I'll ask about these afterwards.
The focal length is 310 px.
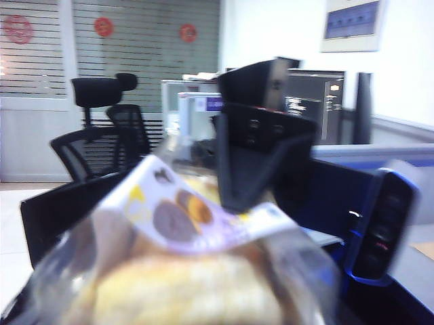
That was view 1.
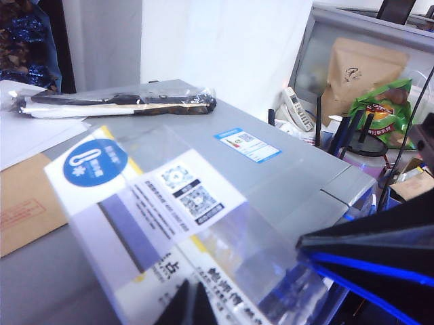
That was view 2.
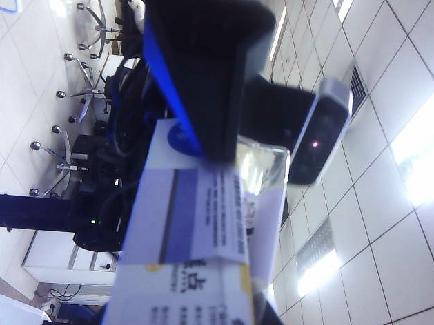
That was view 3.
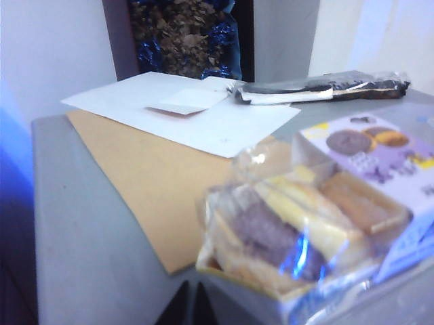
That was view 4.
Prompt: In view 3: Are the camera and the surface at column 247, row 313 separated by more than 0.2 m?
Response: no

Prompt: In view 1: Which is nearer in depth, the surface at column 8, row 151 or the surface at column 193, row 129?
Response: surface at column 193, row 129

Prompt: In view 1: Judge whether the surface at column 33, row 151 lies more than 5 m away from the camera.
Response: no

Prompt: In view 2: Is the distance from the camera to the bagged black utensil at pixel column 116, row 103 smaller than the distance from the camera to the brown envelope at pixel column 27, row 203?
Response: no

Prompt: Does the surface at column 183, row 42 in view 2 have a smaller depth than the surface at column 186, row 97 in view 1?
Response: yes

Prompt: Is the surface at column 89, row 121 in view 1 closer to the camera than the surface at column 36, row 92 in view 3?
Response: yes

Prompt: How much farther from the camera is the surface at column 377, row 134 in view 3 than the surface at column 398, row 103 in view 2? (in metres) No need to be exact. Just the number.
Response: 1.2

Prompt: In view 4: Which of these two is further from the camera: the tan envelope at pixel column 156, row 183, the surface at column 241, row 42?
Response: surface at column 241, row 42

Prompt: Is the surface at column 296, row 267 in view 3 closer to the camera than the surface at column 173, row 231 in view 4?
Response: no

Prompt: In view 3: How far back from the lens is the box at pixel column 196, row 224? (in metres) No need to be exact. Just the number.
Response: 0.1

